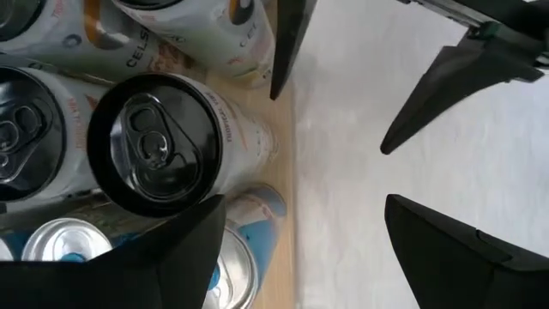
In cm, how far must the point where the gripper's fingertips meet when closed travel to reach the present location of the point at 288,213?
14.8

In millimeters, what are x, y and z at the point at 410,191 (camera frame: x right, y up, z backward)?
(136, -35, -281)

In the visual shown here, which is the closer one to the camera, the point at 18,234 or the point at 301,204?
the point at 18,234

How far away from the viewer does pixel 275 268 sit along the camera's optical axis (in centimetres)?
25.8

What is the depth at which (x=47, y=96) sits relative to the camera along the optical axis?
10.9 cm

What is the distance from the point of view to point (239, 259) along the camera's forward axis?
0.407 ft

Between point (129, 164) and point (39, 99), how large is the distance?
46 millimetres

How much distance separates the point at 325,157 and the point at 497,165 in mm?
166

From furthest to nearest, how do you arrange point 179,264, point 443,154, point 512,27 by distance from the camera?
point 443,154 → point 512,27 → point 179,264

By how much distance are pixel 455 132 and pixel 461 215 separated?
0.083m

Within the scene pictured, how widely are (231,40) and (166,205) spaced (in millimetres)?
85

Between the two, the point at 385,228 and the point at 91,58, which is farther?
the point at 385,228

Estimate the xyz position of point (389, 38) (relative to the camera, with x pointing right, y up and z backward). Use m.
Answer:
(0.112, 0.119, -0.275)

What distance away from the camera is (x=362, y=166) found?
28.6 centimetres

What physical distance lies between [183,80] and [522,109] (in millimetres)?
314

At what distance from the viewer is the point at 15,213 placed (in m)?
0.152

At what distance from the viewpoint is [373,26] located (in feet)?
0.907

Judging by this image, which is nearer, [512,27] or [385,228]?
[512,27]

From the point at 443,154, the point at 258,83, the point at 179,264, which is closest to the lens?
the point at 179,264

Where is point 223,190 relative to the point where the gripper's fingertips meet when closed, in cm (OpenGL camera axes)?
(-3.4, 0.4, -1.3)

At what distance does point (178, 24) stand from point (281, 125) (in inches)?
5.97

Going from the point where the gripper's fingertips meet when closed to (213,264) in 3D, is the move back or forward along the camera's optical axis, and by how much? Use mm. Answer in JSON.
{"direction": "back", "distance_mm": 18}

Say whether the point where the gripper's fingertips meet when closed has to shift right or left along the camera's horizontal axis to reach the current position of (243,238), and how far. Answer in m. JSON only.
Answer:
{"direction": "left", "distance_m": 0.026}

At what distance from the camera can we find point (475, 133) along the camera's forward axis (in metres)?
0.269

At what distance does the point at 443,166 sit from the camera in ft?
0.903

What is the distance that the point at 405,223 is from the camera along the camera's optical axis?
0.295 ft

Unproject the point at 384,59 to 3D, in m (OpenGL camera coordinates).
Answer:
(0.108, 0.098, -0.277)
